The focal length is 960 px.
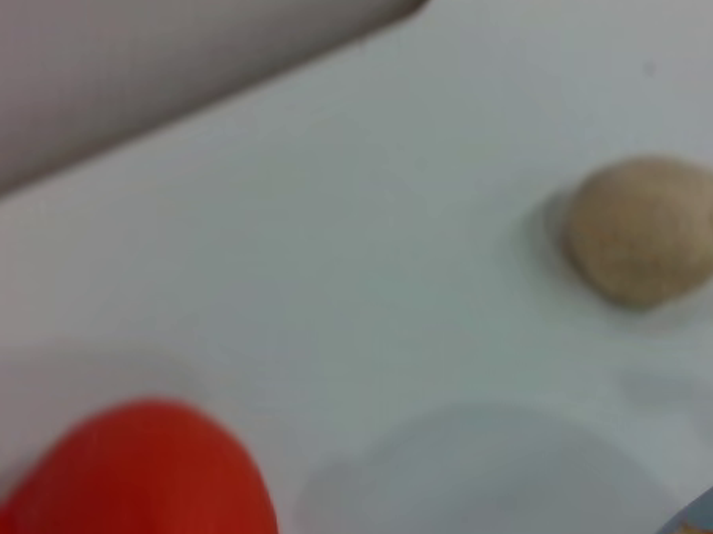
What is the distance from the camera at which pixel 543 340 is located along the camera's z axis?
36.6 centimetres

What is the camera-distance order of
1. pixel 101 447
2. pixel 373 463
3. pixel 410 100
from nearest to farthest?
pixel 101 447, pixel 373 463, pixel 410 100

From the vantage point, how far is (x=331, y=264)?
1.193 ft

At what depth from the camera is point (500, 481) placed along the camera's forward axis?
334 mm

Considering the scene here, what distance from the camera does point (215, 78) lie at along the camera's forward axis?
1.355 ft

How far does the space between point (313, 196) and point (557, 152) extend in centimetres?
11.1

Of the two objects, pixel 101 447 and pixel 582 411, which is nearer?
pixel 101 447

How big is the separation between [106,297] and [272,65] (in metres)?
0.15

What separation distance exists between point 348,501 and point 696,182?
17.7cm

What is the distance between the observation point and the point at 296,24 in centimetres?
42.0

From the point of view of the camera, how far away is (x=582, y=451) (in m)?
0.35

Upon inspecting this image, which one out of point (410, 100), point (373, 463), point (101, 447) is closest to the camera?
point (101, 447)

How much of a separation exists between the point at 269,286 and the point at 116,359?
2.42 inches

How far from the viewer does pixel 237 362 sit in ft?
1.10

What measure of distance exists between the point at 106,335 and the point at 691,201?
217 millimetres

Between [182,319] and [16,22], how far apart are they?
11.1cm

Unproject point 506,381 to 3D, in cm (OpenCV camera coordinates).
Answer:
(5.5, 4.2, 35.4)

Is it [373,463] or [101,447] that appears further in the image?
[373,463]

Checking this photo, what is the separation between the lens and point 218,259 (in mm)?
355

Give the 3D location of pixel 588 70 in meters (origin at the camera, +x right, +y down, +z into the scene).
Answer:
(0.105, -0.089, 0.444)

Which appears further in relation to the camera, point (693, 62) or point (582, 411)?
point (693, 62)

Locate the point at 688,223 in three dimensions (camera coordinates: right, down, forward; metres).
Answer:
(0.121, -0.016, 0.357)

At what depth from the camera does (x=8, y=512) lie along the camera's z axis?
0.869ft
